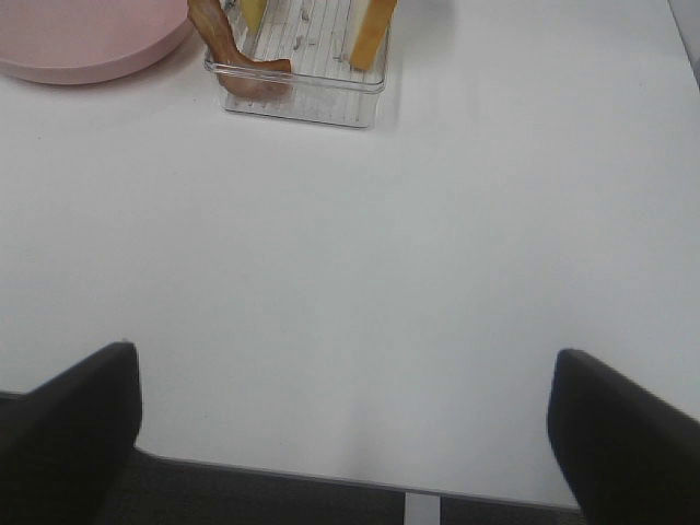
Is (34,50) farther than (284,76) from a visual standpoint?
Yes

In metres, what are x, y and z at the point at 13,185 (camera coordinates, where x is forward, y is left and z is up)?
(0.385, 0.234, 0.040)

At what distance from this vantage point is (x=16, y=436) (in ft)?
0.255

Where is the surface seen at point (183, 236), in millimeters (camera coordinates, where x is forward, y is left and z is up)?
(372, 113, 4)

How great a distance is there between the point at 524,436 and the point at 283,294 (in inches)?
6.60

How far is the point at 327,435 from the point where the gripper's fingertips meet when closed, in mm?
206

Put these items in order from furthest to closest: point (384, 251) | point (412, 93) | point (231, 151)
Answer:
1. point (412, 93)
2. point (231, 151)
3. point (384, 251)

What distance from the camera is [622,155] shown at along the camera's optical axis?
0.437m

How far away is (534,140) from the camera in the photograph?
17.27 inches

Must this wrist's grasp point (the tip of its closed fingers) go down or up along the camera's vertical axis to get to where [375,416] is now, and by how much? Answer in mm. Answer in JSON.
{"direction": "down", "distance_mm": 70}

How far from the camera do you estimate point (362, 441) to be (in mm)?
311

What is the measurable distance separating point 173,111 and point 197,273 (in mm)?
148

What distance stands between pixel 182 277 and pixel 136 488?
0.125m

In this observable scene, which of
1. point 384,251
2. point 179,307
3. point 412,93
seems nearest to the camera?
point 179,307

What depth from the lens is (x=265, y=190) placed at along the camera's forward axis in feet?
1.299

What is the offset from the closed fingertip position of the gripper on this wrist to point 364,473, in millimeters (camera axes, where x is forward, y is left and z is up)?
(182, -8, -96)

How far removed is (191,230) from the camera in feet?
1.230

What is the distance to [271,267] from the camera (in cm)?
36.4

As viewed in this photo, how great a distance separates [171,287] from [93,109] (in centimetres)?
17.2

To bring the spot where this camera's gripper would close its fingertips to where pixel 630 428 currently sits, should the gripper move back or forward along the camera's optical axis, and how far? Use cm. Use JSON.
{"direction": "back", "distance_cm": 2.7}

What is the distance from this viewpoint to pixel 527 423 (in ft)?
1.055

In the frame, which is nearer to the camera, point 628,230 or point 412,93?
point 628,230

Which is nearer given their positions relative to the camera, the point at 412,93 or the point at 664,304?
the point at 664,304

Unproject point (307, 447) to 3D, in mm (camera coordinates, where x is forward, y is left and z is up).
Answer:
(307, 24, -115)

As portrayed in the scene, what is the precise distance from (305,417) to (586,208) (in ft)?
0.833

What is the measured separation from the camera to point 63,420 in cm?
8.8

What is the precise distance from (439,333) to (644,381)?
128 millimetres
